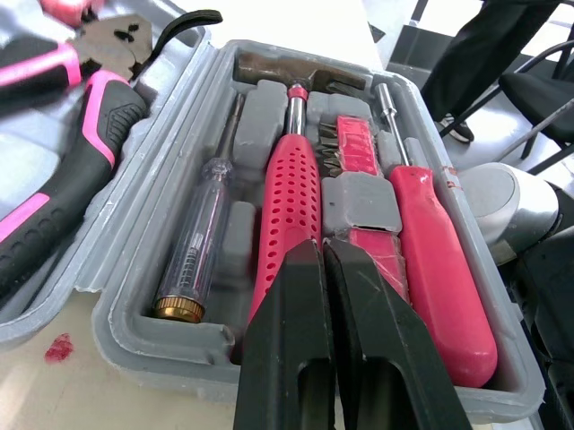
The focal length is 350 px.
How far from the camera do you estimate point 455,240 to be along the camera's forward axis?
4.70 inches

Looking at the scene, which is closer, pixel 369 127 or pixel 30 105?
pixel 30 105

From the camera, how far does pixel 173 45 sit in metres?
0.17

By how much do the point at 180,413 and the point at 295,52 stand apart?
0.590 feet

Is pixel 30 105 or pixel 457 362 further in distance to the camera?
pixel 30 105

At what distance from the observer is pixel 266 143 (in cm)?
14.6

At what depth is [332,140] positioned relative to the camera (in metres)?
0.16

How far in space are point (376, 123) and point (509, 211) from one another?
0.571 ft

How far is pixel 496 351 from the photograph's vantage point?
0.315 feet

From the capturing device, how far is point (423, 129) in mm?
173

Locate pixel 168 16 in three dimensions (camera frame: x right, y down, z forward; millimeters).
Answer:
(-72, -116, 198)

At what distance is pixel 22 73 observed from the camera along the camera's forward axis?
0.12 meters

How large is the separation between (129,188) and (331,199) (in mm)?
68

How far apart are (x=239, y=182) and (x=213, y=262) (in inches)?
1.53

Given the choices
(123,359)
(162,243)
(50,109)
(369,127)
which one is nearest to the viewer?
(123,359)

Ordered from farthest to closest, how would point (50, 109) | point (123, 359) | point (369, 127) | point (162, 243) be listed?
point (369, 127) > point (50, 109) > point (162, 243) > point (123, 359)

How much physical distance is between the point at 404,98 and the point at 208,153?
0.12 metres

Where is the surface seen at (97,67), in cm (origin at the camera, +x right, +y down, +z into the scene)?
(-8.3, -6.4, 14.6)

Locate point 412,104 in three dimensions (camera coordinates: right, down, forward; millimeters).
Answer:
(64, -61, 189)

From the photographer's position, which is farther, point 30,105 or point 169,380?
point 30,105

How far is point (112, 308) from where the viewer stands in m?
0.08

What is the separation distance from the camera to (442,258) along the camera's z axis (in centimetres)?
11.3

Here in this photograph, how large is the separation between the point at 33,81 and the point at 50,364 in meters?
0.10
